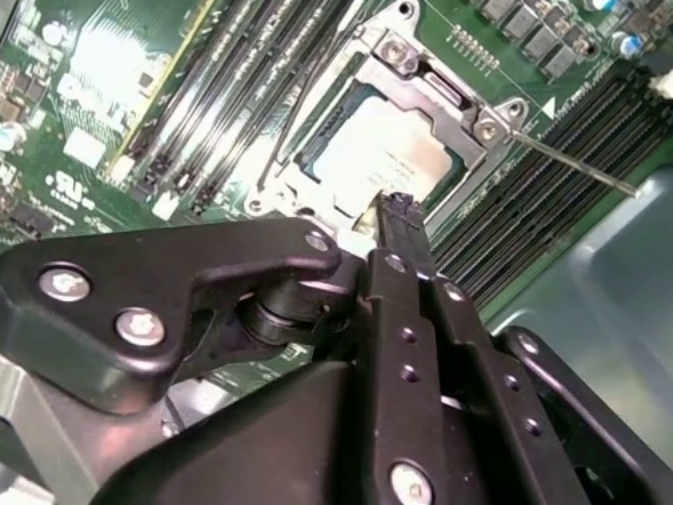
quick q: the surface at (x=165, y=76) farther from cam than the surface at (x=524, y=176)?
No.
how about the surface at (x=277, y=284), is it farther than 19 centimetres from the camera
No.
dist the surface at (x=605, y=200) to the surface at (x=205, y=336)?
18.4 centimetres.
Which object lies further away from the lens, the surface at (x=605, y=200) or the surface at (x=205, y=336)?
The surface at (x=605, y=200).
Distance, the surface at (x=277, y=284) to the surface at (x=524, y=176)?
14.0 centimetres.
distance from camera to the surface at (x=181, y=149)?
20.4 centimetres.
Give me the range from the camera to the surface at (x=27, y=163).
21.2 centimetres.
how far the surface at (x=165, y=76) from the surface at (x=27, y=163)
8.7 centimetres.
